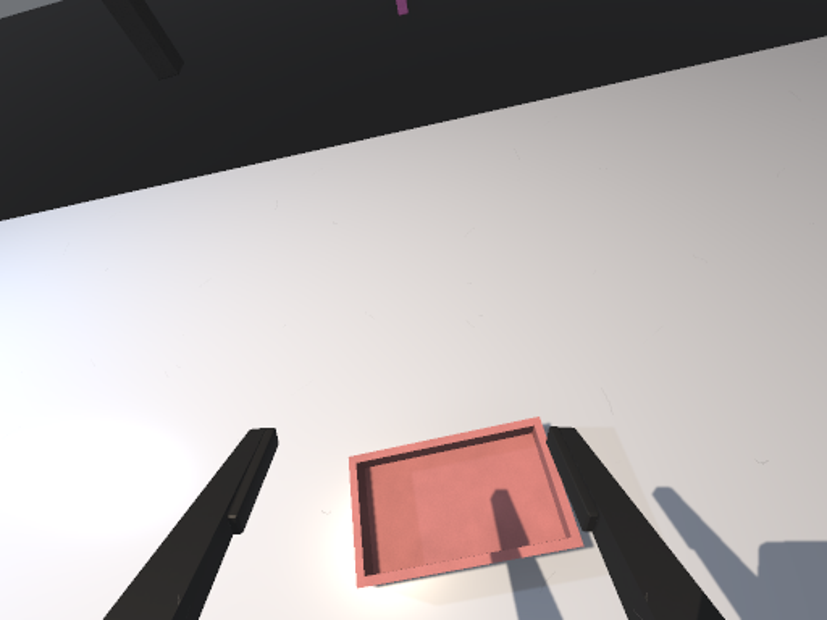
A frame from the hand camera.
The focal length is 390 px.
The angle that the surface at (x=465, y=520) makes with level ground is 0 deg.
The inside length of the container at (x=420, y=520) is 11.6 cm.
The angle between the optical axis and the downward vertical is 33 deg.
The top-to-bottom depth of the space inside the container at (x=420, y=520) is 1.9 cm.
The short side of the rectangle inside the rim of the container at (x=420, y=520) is 6.1 cm.
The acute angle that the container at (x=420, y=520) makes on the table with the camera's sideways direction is 9 deg.
